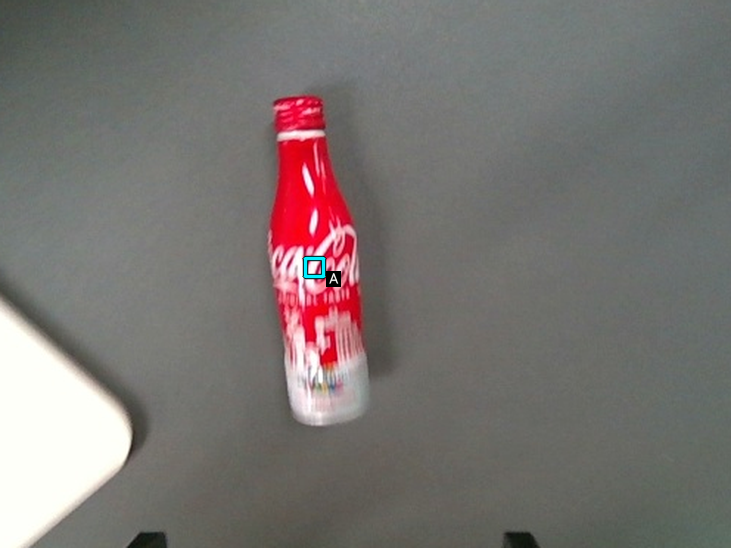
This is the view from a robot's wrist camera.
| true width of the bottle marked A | 5.1 cm. |
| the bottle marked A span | 19.0 cm. |
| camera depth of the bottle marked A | 31.5 cm. |
